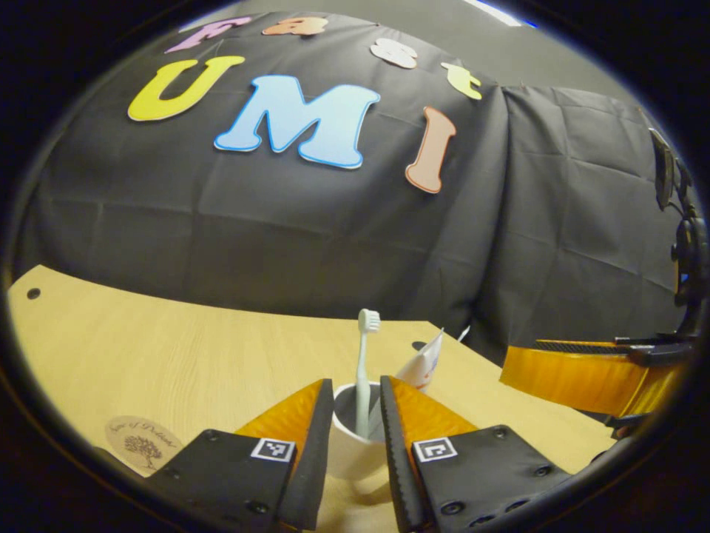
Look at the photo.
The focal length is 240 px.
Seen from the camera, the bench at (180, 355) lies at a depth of 10.4in.
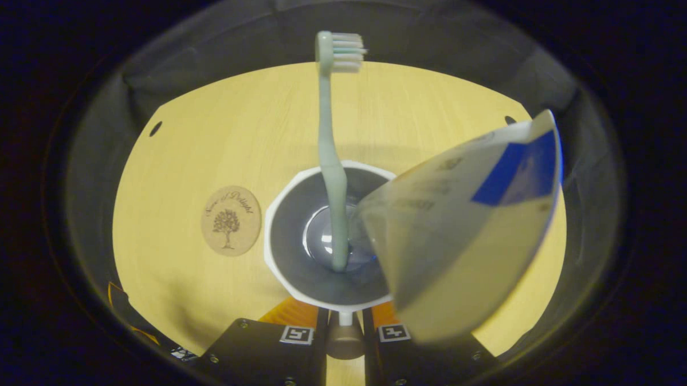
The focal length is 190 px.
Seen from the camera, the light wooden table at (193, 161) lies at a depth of 8.6in.
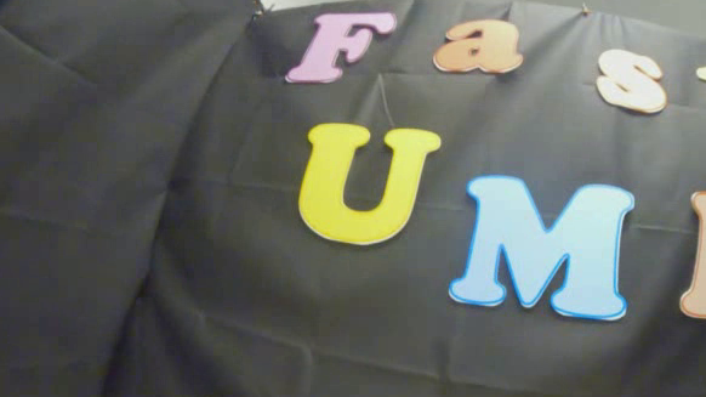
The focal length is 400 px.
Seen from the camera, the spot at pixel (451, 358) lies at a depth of 28.7in.
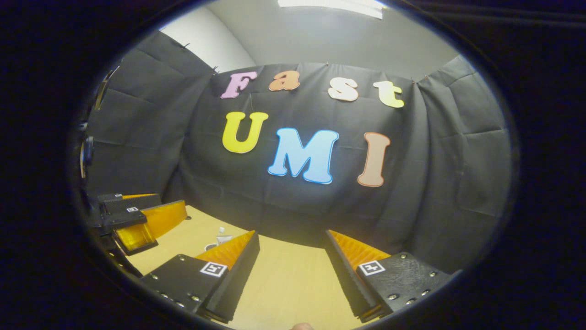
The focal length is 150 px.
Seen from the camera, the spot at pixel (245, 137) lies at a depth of 34.1in.
